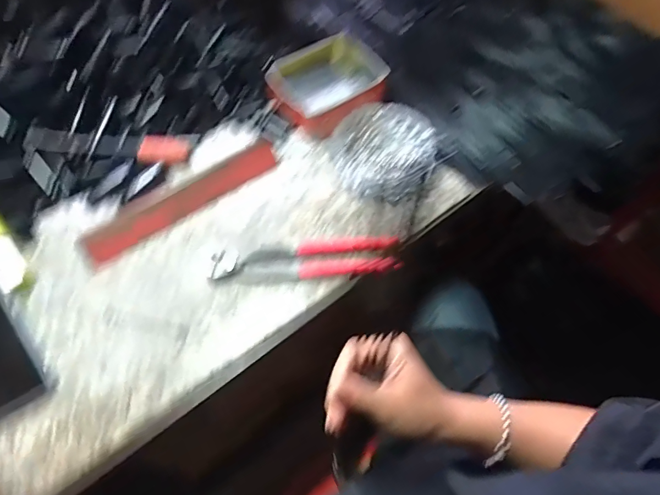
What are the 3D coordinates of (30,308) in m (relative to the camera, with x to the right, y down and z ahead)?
(-0.288, 0.058, 0.410)

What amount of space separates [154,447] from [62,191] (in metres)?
0.475

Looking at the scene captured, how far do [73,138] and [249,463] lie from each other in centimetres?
59.4

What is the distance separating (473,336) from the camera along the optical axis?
548 millimetres

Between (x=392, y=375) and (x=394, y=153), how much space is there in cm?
27.5

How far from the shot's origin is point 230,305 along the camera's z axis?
1.390ft

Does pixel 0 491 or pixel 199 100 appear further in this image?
pixel 199 100

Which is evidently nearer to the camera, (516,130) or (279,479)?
(516,130)

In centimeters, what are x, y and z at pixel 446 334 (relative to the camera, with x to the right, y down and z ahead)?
(15.5, 11.5, 56.5)

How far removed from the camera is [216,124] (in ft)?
1.793

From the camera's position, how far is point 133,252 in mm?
449

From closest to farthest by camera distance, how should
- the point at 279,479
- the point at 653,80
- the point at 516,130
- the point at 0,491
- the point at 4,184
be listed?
the point at 0,491 < the point at 4,184 < the point at 516,130 < the point at 653,80 < the point at 279,479

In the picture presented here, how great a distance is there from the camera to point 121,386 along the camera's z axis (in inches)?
15.07

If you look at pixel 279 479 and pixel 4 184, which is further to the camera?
pixel 279 479

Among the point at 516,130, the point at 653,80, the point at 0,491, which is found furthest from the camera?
the point at 653,80

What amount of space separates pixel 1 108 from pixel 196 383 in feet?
1.204

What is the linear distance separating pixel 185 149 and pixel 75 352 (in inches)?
9.55

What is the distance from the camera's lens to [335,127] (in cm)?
52.1

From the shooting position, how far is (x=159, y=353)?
0.398 m

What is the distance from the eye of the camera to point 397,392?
335mm

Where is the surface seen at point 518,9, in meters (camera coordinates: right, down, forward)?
(0.267, -0.337, 0.604)

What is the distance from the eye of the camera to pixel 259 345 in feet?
1.346

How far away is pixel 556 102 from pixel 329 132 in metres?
0.285
